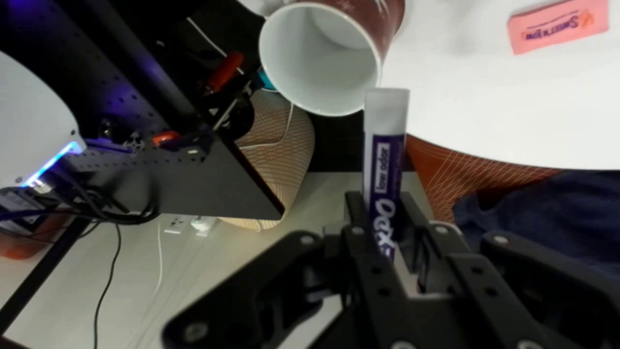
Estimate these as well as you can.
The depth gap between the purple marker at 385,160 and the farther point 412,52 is 170 millimetres.
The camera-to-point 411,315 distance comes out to 79 millimetres.
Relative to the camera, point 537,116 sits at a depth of 334 millimetres.
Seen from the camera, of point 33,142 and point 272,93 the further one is point 272,93.
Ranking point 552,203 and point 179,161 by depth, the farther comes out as point 552,203.
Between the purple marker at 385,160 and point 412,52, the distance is 209 millimetres.
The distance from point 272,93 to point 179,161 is 985 millimetres.
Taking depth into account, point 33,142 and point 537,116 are 525 millimetres apart.
